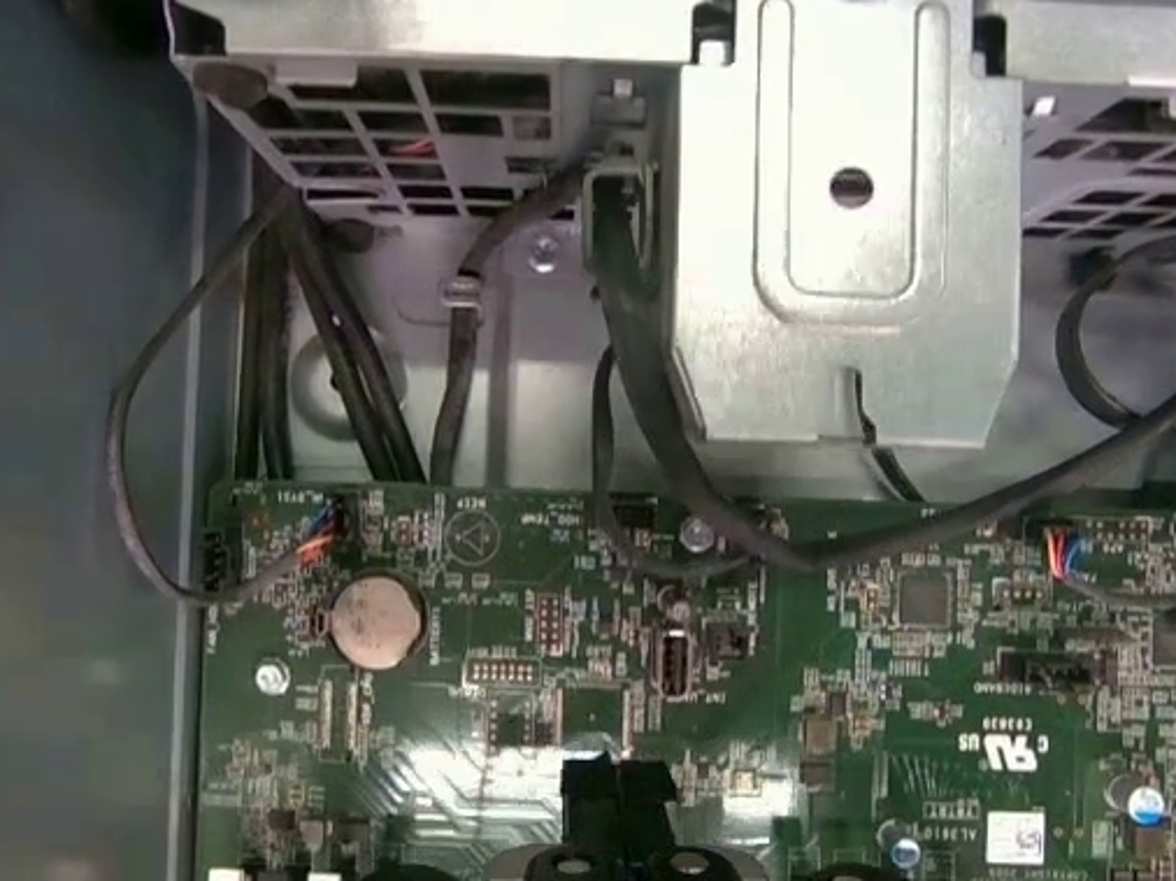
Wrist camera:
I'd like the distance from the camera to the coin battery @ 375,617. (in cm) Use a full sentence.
Seen from the camera, the coin battery @ 375,617 lies at a depth of 20.3 centimetres.

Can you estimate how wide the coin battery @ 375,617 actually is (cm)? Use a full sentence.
The physical width of the coin battery @ 375,617 comes out to 2.0 centimetres.

